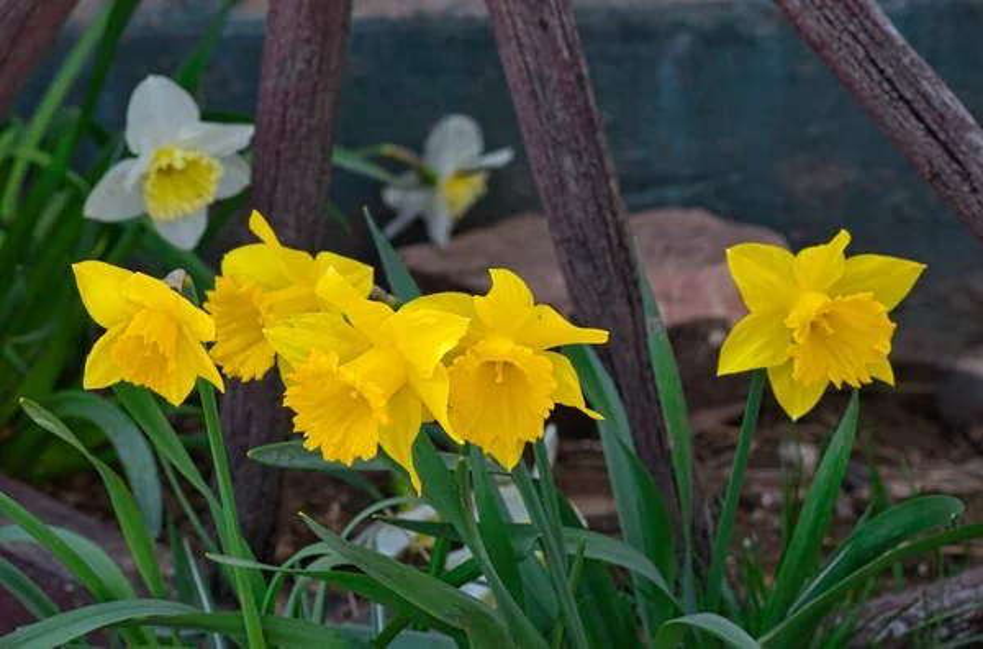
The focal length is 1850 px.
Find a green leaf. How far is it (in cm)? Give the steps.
Location: (629, 484)
Edges: (584, 346), (669, 615)
Span in the image = √((669 - 584)² + (615 - 346)²) = 282 px
Real span ≈ 12.4 cm
Depth = focal length · real span / span in the image = 1850 · 12.4 / 282 = 81.3 cm
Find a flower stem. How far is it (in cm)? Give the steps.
Location: (734, 492)
Edges: (708, 612), (759, 371)
Span in the image = √((759 - 708)² + (612 - 371)²) = 246 px
Real span ≈ 10.2 cm
Depth = focal length · real span / span in the image = 1850 · 10.2 / 246 = 76.7 cm
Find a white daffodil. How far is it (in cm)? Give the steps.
Location: (171, 164)
Edges: (136, 217), (199, 110)
Span in the image = √((199 - 136)² + (217 - 110)²) = 124 px
Real span ≈ 6.5 cm
Depth = focal length · real span / span in the image = 1850 · 6.5 / 124 = 97.0 cm
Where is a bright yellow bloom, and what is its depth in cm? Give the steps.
Location: (366, 374)
Edges: (287, 318), (452, 436)
Span in the image = √((452 - 287)² + (436 - 318)²) = 203 px
Real span ≈ 6.9 cm
Depth = focal length · real span / span in the image = 1850 · 6.9 / 203 = 62.9 cm
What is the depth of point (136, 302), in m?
0.648
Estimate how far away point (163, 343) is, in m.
0.640
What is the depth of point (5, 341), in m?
1.111
